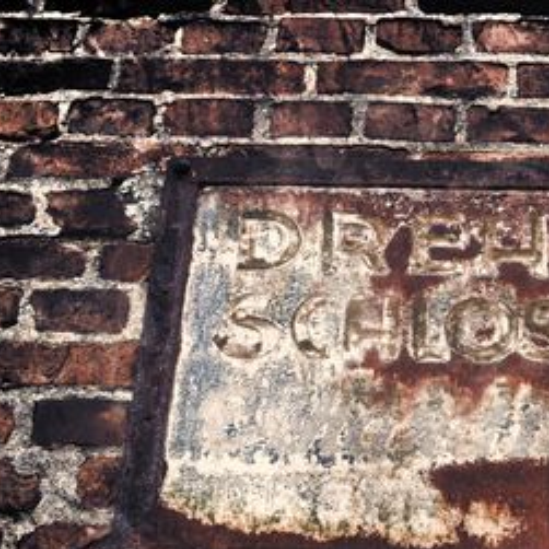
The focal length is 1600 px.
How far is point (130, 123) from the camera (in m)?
2.041
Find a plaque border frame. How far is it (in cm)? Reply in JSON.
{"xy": [488, 173], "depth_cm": 198.6}
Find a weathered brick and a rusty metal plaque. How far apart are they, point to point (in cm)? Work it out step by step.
Weathered brick: at (414, 77), depth ≈ 206.5 cm
Rusty metal plaque: at (501, 377), depth ≈ 187.5 cm
Difference in the image plane ≈ 40.5 cm
Depth difference = 206.5 - 187.5 = 19.0 cm
Total distance = √(difference in the image plane² + depth difference²) = √(40.5² + 19.0²) = 44.7 cm
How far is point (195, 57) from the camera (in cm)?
207.4
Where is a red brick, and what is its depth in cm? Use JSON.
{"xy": [211, 77], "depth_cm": 206.3}
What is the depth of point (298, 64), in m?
2.073
